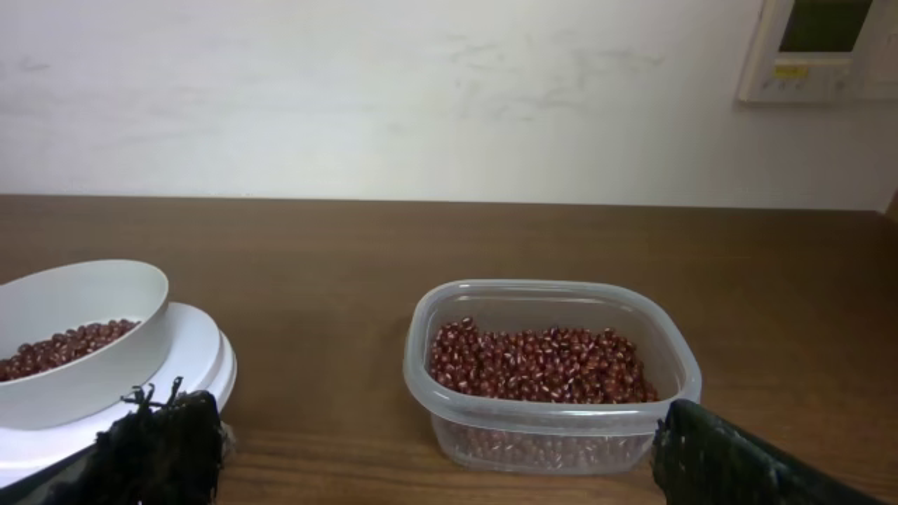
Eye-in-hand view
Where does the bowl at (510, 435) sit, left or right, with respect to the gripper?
right
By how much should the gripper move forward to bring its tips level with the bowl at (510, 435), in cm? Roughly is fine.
10
